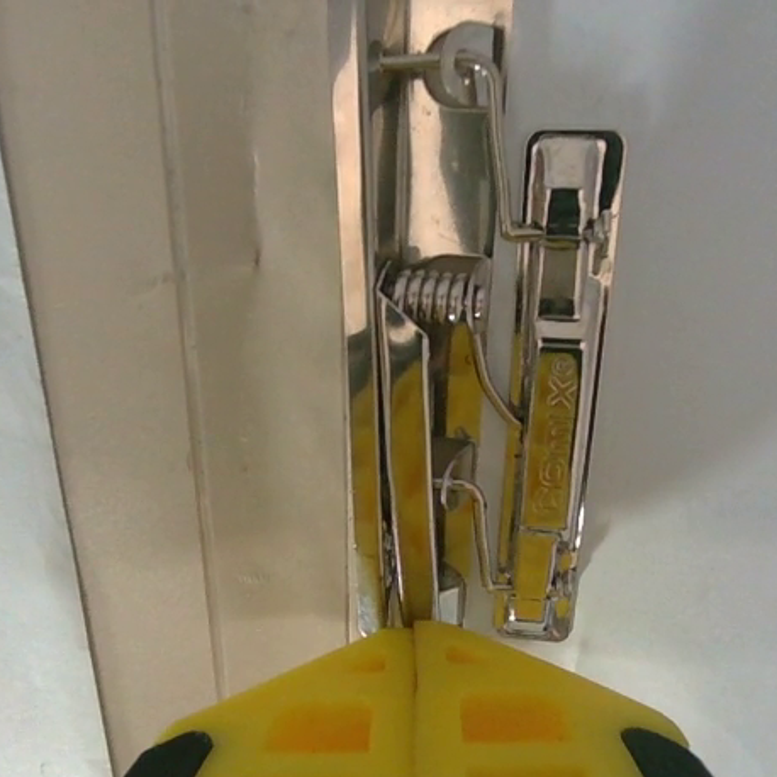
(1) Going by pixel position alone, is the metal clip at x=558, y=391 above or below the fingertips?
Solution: Above
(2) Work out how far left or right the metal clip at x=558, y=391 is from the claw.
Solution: Right by 1.7 cm
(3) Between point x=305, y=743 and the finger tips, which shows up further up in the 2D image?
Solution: The finger tips
